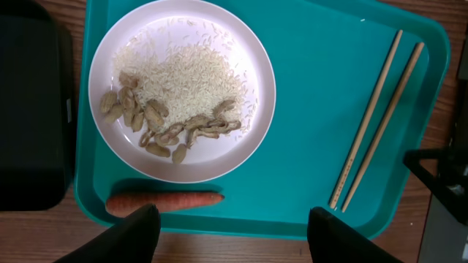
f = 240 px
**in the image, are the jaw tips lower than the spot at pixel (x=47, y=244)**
No.

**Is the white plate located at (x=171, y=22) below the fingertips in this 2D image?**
No.

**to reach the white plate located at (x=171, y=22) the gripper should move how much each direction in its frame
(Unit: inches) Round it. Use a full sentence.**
Getting the fingertips onto the white plate located at (x=171, y=22) requires moving 2 inches left, 3 inches up and 7 inches forward.

